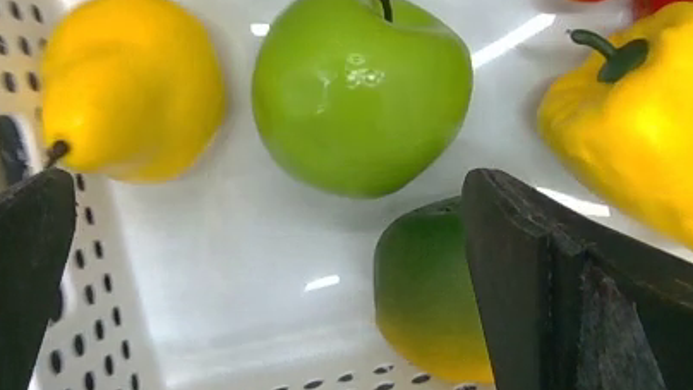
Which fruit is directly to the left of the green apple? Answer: The yellow pear
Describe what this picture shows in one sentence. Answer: A gripper's black fingers reach into a white basket with holes that holds shiny, colourful fruit and a pepper.
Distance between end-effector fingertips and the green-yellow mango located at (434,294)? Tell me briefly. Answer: Looks like 0.098 m.
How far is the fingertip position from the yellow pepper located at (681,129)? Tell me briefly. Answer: Roughly 0.140 m.
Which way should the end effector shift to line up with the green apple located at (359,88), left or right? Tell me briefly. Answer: Right for the green apple located at (359,88).
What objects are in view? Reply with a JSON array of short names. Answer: ["yellow pear", "green apple", "yellow pepper", "green-yellow mango", "white basket with holes", "black gripper fingers", "red object at the top right edge"]
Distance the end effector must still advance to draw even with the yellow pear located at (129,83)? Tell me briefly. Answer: Close to 0.068 m.
